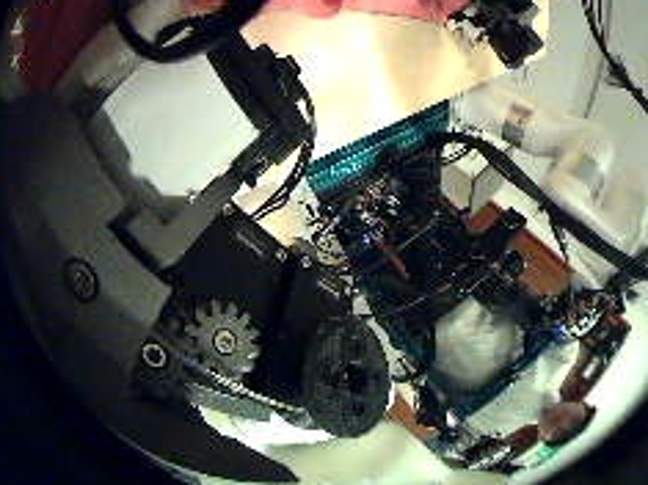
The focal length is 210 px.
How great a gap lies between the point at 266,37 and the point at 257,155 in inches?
5.84

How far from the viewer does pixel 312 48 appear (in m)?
0.145

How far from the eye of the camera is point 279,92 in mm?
76

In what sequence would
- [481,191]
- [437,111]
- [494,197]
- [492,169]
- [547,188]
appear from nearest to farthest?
1. [547,188]
2. [437,111]
3. [492,169]
4. [481,191]
5. [494,197]

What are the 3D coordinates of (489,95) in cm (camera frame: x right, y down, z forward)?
(30.1, -23.6, 23.3)

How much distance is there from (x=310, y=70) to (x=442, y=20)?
18.7 centimetres

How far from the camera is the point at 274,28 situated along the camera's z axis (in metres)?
0.121

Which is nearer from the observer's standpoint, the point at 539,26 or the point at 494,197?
the point at 539,26

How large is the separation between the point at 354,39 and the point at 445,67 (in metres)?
0.165

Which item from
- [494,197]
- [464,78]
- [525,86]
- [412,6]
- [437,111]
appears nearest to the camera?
[412,6]

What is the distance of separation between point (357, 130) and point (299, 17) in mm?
158

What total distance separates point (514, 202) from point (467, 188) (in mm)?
517

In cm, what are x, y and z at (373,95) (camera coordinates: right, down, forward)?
(5.8, -17.6, 20.6)

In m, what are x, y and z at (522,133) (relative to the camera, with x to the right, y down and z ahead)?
(0.322, -0.139, 0.211)

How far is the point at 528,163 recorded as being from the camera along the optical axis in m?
0.820

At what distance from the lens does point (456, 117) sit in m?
0.319

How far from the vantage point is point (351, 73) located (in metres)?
0.176

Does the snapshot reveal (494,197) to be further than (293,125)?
Yes

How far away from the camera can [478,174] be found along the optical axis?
0.887 metres

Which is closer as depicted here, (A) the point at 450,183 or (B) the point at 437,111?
(B) the point at 437,111

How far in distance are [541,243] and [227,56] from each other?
1688mm

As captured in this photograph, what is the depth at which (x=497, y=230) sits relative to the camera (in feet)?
0.716

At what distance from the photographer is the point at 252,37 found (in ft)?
0.404
